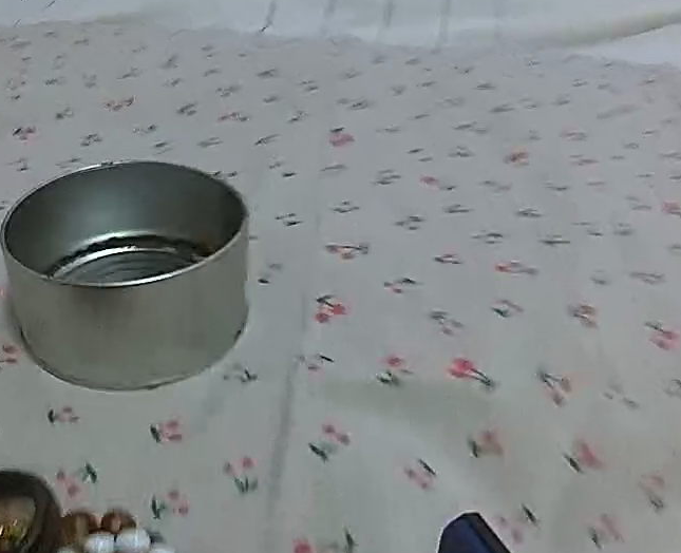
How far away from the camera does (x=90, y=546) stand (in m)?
0.162

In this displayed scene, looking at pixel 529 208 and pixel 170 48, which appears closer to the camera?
pixel 529 208

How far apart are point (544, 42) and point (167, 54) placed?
35.4cm

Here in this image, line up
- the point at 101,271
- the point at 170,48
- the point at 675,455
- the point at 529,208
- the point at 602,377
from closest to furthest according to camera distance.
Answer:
the point at 675,455 < the point at 602,377 < the point at 101,271 < the point at 529,208 < the point at 170,48

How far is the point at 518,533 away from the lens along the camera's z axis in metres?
0.203

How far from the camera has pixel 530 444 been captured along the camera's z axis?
225 mm

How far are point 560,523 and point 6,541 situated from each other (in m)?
0.178

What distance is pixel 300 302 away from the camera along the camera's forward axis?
0.902 ft

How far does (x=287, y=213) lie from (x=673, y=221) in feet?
0.747

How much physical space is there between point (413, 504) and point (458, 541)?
0.095 metres

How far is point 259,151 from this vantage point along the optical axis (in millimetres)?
376

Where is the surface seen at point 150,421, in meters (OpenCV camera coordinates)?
(-0.067, 0.052, 0.220)

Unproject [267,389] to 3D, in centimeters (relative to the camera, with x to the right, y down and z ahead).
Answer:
(-2.6, 4.1, 23.3)

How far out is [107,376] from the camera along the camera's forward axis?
228 millimetres

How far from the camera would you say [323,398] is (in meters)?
0.230

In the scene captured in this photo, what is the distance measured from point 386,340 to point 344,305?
0.027 meters

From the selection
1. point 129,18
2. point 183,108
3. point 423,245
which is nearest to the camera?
point 423,245

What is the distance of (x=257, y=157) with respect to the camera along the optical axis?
0.371m

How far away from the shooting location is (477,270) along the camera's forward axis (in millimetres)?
297

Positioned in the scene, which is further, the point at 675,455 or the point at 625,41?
the point at 625,41

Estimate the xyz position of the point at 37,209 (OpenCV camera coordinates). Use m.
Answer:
(-0.128, -0.031, 0.258)

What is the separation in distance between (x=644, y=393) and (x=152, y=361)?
0.197 meters

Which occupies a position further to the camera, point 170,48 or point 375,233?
point 170,48
